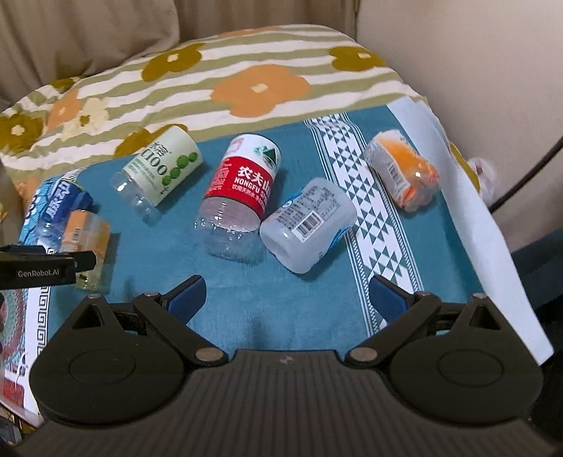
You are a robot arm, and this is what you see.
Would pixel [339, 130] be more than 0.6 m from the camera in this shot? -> no
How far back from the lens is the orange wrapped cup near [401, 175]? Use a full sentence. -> In camera coordinates, the orange wrapped cup near [401, 175] has a depth of 0.251 m.
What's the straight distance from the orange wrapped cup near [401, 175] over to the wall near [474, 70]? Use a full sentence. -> Going straight from the orange wrapped cup near [401, 175] to the wall near [474, 70] covers 0.652 m.
